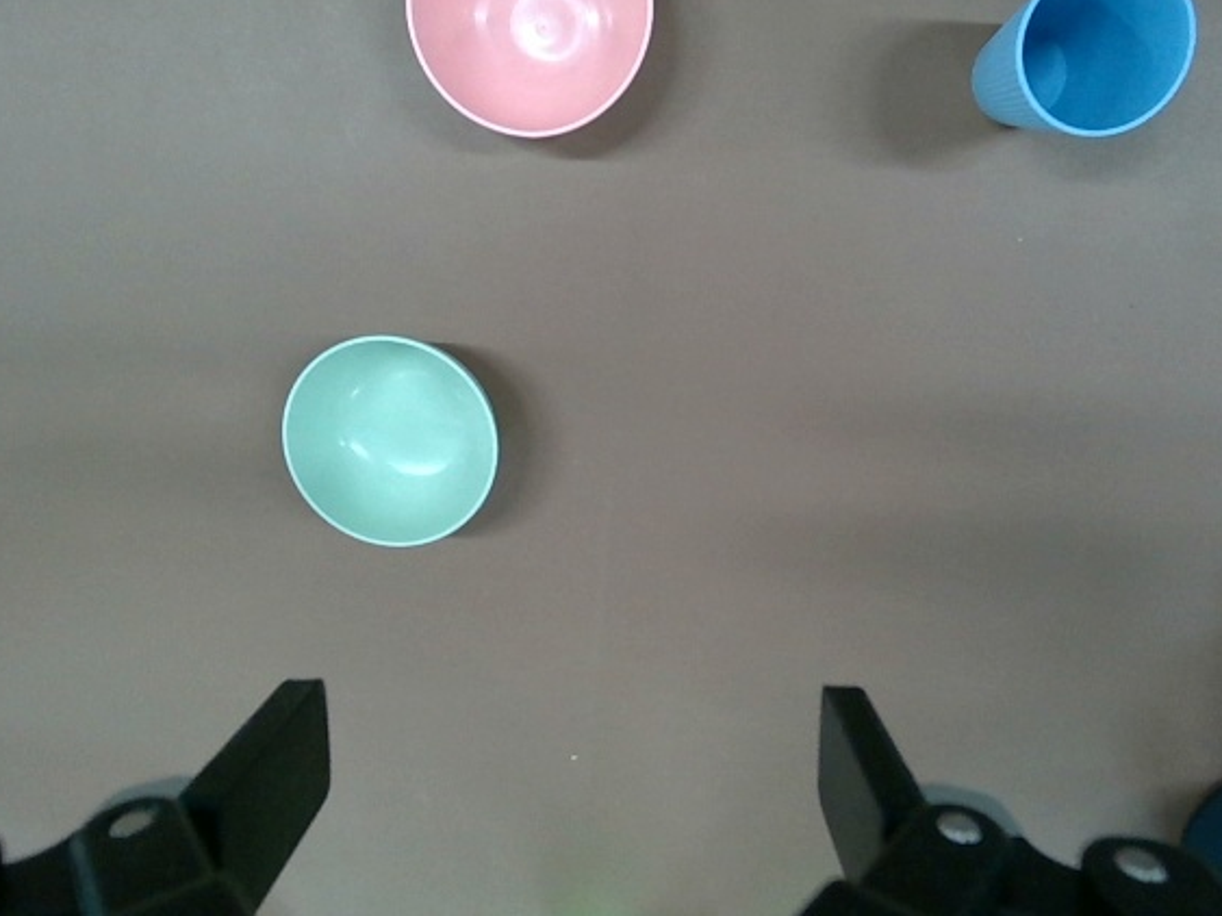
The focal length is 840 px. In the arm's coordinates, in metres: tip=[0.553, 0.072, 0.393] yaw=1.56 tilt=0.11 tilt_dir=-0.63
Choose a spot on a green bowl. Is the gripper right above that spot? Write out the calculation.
Green bowl: pixel (387, 439)
Spot straight below the gripper: (652, 366)
Gap right in the image ≈ -0.179 m
Gap up in the image ≈ -0.049 m
Image right, in the arm's axes = (cos(yaw), sin(yaw)) = (cos(1.56), sin(1.56)) = (0.011, 1.000)
Image up, in the arm's axes = (-sin(yaw), cos(yaw)) = (-1.000, 0.011)
Move = gap right * image right + gap up * image up = -0.179 * (0.011, 1.000) + (-0.049) * (-1.000, 0.011) = (0.047, -0.180) m
Goal = tip + move = (0.553, 0.072) + (0.047, -0.180) = (0.600, -0.108) m
Length of the move = sqrt(0.047^2 + (-0.180)^2) = 0.186 m
Lined up (within 0.02 m)? 0.186 >= 0.02, so no
